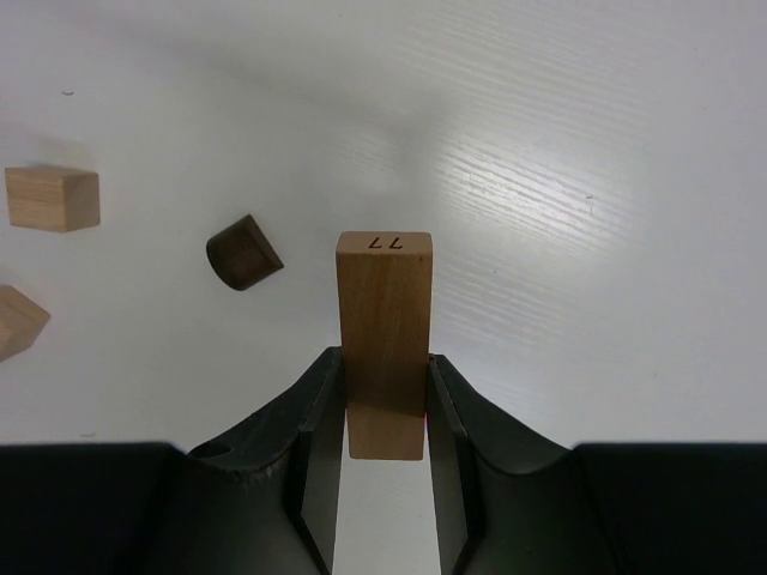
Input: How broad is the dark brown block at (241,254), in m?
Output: Close to 0.032 m.
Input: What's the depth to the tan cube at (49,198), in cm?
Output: The camera is 23.7 cm from the tan cube at (49,198).
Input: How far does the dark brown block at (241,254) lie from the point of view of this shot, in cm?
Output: Depth: 25.6 cm.
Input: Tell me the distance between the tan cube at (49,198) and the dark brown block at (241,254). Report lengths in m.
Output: Around 0.098 m, point to point.
